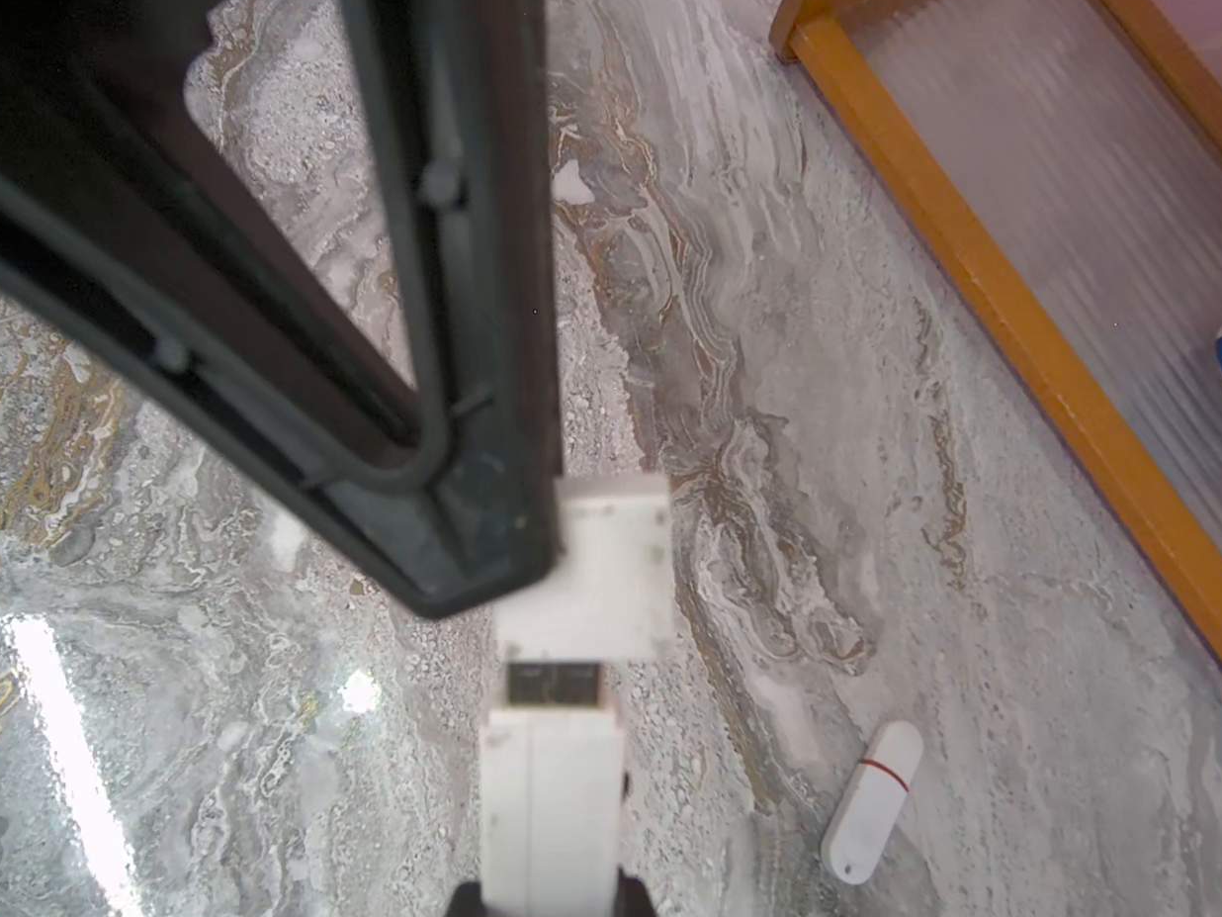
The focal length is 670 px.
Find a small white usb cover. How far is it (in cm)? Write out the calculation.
Position in the image: (879, 789)
Endpoints: (838, 878), (906, 721)
Apparent size = sqrt((906 - 838)^2 + (878 - 721)^2) = 171 px
Actual size: about 5.9 cm
Depth = focal length * actual size / apparent size = 670 * 5.9 / 171 = 23.1 cm
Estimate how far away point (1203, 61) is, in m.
0.344
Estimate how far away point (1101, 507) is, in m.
0.287
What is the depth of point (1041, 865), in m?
0.248
